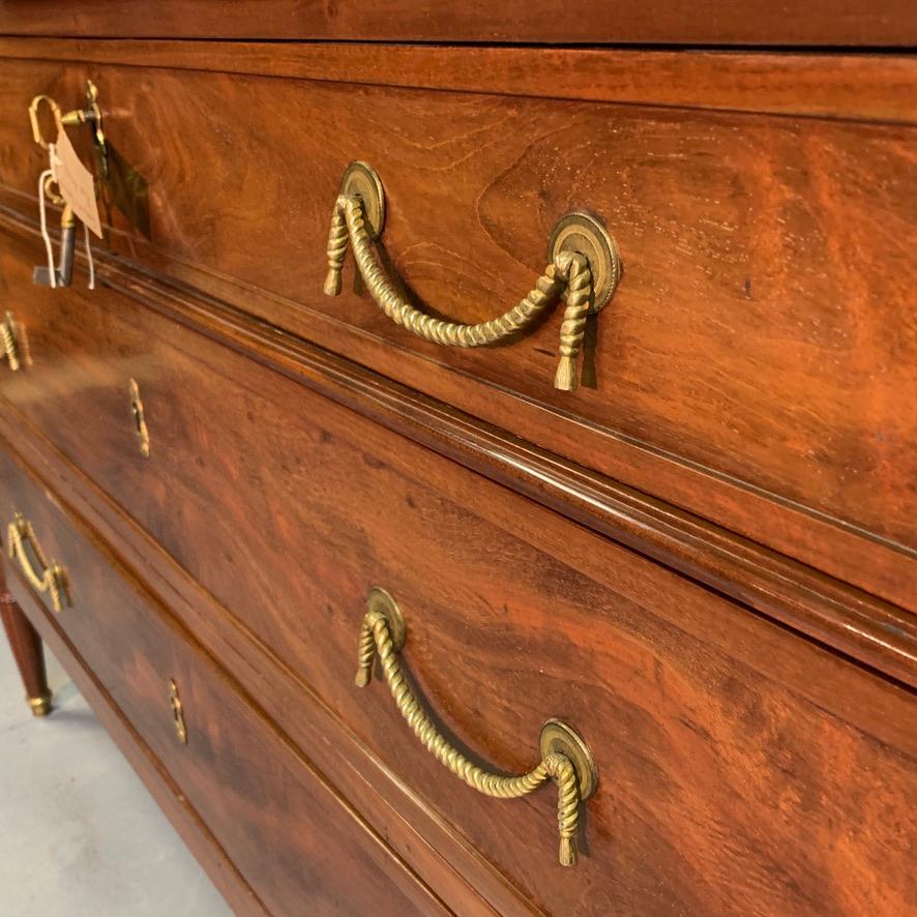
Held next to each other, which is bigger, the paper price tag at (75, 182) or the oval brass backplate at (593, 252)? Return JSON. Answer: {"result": "paper price tag"}
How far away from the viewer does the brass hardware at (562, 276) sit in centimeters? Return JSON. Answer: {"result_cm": 57.7}
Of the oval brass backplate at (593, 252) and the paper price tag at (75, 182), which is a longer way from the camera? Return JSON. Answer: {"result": "paper price tag"}
